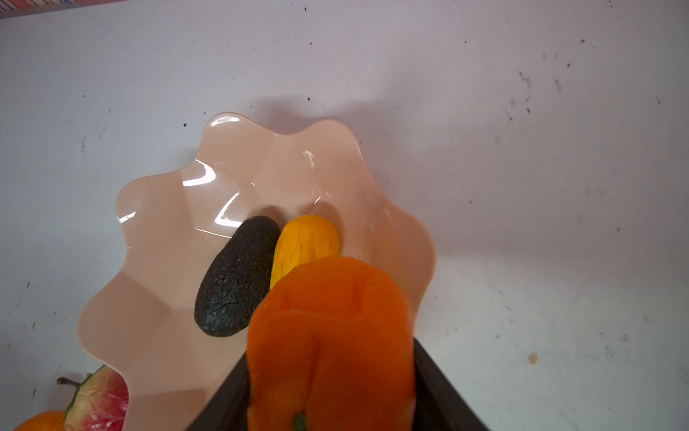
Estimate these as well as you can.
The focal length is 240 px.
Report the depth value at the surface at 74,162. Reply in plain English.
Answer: Judging by eye, the surface at 74,162 is 11.9 inches from the camera.
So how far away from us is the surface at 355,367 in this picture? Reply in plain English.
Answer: From where the picture was taken, the surface at 355,367 is about 2.6 inches away.
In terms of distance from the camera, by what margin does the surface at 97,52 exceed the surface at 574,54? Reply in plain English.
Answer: The distance from the camera to the surface at 97,52 exceeds that to the surface at 574,54 by 4.4 inches.
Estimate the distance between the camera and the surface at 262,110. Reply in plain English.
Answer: The camera sees the surface at 262,110 at a depth of 10.5 inches.
